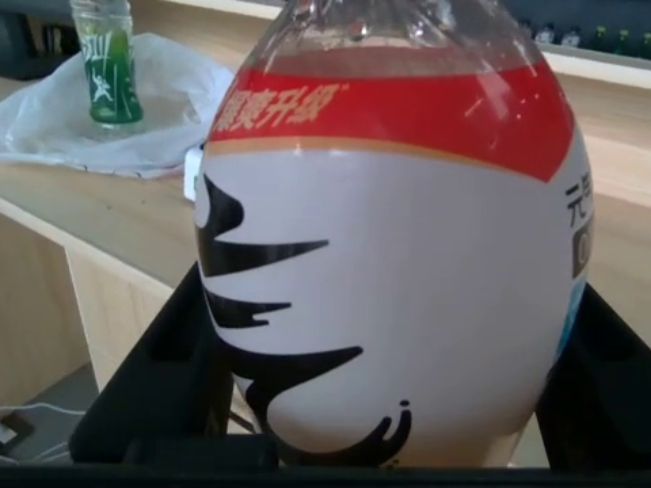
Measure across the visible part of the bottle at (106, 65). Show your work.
Real span ≈ 6.0 cm
Edge pixels: (86, 69), (131, 62)
Span in pixels = sqrt((131 - 86)^2 + (69 - 62)^2) = 46 px
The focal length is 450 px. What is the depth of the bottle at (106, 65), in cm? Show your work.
Distance from the camera = focal length * real span / span in pixels = 450 * 6.0 / 46 = 58.7 cm
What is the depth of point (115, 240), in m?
0.422
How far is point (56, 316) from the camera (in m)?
1.326
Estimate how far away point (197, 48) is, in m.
0.916
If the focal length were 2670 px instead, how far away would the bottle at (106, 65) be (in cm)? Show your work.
Distance from the camera = focal length * real span / span in pixels = 2670 * 6.0 / 46 = 348.3 cm
